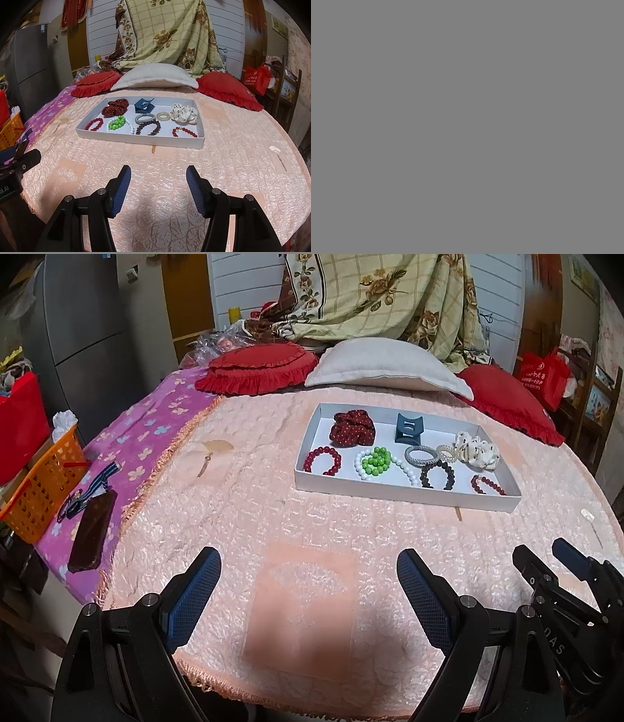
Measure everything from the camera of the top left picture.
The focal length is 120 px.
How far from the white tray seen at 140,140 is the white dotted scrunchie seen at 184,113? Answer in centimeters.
13.9 cm

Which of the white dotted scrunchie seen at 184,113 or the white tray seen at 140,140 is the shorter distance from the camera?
The white tray

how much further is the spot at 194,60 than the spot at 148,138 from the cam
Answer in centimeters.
60.6 cm

